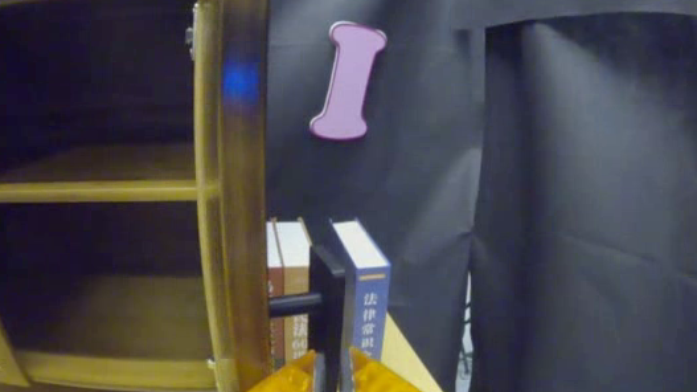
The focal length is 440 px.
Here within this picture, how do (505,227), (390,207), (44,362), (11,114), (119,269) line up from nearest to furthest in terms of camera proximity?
1. (44,362)
2. (11,114)
3. (119,269)
4. (505,227)
5. (390,207)

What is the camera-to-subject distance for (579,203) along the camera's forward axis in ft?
2.035

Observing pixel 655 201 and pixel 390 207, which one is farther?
pixel 390 207

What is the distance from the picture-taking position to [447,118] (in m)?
1.089

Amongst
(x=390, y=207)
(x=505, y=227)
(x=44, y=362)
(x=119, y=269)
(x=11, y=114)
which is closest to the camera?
(x=44, y=362)

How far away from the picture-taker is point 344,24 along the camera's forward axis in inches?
37.93

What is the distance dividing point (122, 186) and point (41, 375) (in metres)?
0.348

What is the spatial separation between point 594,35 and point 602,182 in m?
0.268

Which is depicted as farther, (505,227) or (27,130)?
(505,227)

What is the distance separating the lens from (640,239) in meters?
0.518

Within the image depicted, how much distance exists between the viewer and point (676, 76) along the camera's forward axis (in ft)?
1.460

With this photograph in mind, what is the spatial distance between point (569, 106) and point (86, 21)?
82.5cm

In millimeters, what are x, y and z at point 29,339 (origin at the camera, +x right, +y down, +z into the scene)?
(-480, 253, 479)

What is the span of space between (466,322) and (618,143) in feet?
2.920

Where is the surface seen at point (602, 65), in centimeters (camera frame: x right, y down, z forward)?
(40.5, -22.9, 55.9)

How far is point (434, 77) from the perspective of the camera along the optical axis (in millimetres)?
1058

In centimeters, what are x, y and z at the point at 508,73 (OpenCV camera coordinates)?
(35.8, -30.5, 86.3)

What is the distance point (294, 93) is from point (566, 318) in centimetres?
81.8

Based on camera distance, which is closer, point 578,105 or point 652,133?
point 652,133

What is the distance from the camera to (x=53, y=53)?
0.563 meters

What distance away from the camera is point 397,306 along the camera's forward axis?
1238mm

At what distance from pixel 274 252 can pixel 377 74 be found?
69.2 cm

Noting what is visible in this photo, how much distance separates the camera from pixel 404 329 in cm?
125.5
